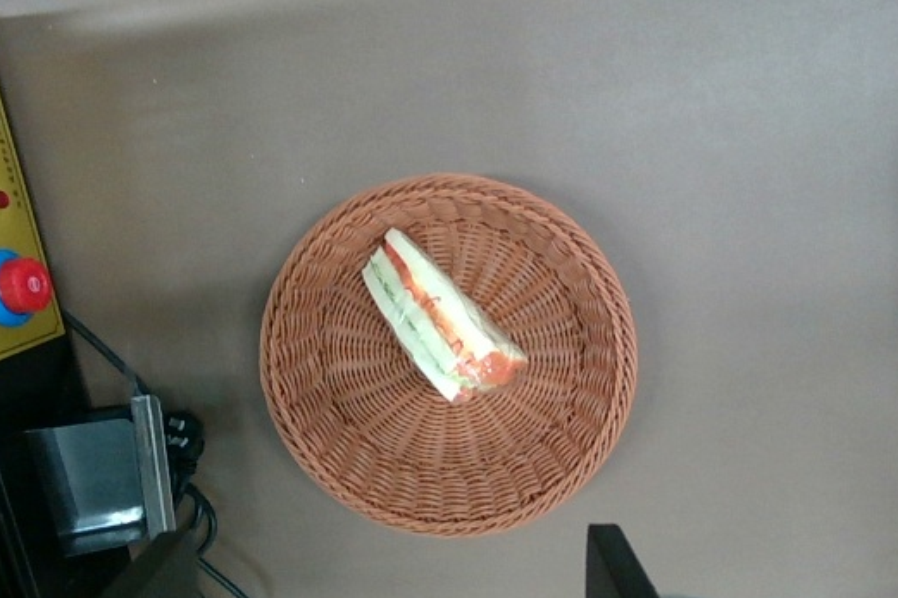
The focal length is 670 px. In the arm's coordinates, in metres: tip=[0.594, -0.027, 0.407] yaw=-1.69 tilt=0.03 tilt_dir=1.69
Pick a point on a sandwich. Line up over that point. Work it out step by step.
Sandwich: at (440, 317)
Spot straight below the gripper: (481, 291)
Error right in the picture: about -0.026 m
Error up in the picture: about -0.006 m
Picture right, in the arm's axes = (cos(yaw), sin(yaw)) = (cos(-1.69), sin(-1.69)) = (-0.119, -0.993)
Picture up, in the arm's axes = (-sin(yaw), cos(yaw)) = (0.993, -0.119)
Move = error right * picture right + error up * picture up = -0.026 * (-0.119, -0.993) + (-0.006) * (0.993, -0.119) = (-0.003, 0.027) m
Target = tip + move = (0.594, -0.027) + (-0.003, 0.027) = (0.591, 0.000) m
Length of the move = sqrt((-0.003)^2 + 0.027^2) = 0.027 m
Already lined up (within 0.02 m)? 0.027 >= 0.02, so no
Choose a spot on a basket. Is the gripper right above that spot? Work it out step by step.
Basket: at (343, 438)
Spot straight below the gripper: (481, 291)
Error right in the picture: about -0.119 m
Error up in the picture: about -0.125 m
Picture right, in the arm's axes = (cos(yaw), sin(yaw)) = (cos(-1.69), sin(-1.69)) = (-0.119, -0.993)
Picture up, in the arm's axes = (-sin(yaw), cos(yaw)) = (0.993, -0.119)
Move = error right * picture right + error up * picture up = -0.119 * (-0.119, -0.993) + (-0.125) * (0.993, -0.119) = (-0.110, 0.133) m
Target = tip + move = (0.594, -0.027) + (-0.110, 0.133) = (0.484, 0.106) m
Length of the move = sqrt((-0.110)^2 + 0.133^2) = 0.173 m
Lined up (within 0.02 m)? 0.173 >= 0.02, so no
